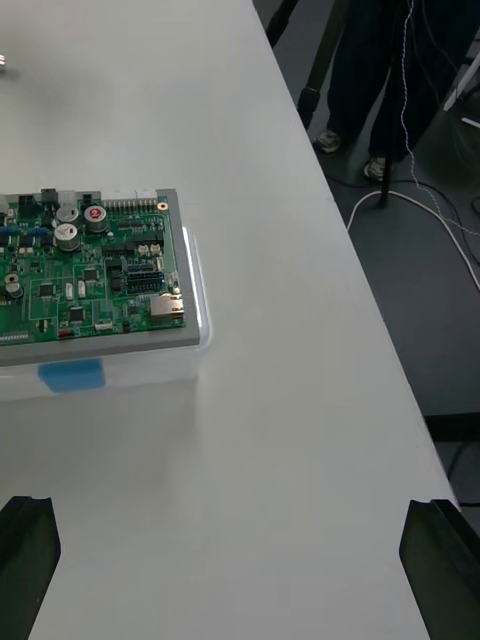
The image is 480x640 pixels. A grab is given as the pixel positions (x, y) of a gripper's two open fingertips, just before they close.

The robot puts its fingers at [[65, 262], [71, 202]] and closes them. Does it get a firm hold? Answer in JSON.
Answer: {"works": true}

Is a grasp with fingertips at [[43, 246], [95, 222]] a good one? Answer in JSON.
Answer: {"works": false, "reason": "blocked"}

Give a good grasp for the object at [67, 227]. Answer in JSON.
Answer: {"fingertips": [[69, 264], [72, 200]]}

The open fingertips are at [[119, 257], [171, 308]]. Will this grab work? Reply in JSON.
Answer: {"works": false, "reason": "blocked"}

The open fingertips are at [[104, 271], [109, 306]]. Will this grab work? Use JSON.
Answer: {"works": false, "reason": "misses"}

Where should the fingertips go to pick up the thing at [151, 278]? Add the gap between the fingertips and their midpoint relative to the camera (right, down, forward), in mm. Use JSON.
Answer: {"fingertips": [[133, 265], [138, 299]], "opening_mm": 33, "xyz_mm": [-79, -32, 318]}

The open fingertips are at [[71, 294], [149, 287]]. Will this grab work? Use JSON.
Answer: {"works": false, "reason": "misses"}

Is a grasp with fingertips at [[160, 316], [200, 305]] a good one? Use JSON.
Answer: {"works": false, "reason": "finger_hits_object"}

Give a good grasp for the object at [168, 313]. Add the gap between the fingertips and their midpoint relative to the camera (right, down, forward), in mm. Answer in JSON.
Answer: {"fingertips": [[165, 289], [169, 335]], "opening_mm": 41, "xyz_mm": [-52, -7, 309]}

